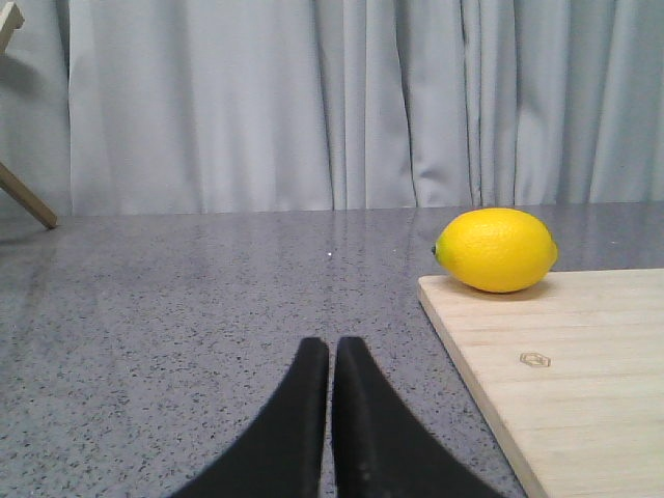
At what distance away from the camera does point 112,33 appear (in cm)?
65.8

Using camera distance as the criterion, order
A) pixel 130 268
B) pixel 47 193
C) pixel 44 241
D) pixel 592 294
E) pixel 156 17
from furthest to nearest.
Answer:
1. pixel 47 193
2. pixel 156 17
3. pixel 44 241
4. pixel 130 268
5. pixel 592 294

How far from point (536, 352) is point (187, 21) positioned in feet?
1.96

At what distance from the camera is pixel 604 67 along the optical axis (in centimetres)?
71.5

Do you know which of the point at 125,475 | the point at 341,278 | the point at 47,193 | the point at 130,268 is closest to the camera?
the point at 125,475

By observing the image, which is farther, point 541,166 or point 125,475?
point 541,166

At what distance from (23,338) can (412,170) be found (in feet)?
1.74

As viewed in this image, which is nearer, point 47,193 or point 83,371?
point 83,371

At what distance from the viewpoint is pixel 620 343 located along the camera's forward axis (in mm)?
321

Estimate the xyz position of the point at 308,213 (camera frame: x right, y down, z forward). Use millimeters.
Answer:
(-34, -21, 724)

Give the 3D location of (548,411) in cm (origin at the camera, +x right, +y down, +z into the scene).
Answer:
(10.7, 9.1, 25.6)

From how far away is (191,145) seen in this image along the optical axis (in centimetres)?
72.0

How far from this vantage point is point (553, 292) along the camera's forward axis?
0.40m

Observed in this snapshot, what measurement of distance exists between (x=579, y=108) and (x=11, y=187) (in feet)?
2.43

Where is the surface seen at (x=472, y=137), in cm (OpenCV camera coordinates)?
(19.6, -12.7, 71.8)

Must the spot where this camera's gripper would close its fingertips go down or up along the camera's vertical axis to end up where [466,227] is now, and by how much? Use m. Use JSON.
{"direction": "up", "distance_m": 0.033}

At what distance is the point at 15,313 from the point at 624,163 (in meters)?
0.77

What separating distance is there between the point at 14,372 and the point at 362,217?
0.46m

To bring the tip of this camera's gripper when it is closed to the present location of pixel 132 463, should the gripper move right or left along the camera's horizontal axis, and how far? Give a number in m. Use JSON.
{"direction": "left", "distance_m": 0.097}

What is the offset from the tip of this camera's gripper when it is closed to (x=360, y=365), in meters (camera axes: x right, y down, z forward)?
(0.006, -0.007, -0.018)

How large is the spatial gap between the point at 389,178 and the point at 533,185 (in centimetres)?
21.3

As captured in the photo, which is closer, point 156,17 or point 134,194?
point 156,17

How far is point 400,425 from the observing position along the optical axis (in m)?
0.08

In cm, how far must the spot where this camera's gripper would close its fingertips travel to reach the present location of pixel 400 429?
4.0

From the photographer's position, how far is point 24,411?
0.962ft

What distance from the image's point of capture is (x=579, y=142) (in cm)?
74.9

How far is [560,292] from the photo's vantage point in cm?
40.2
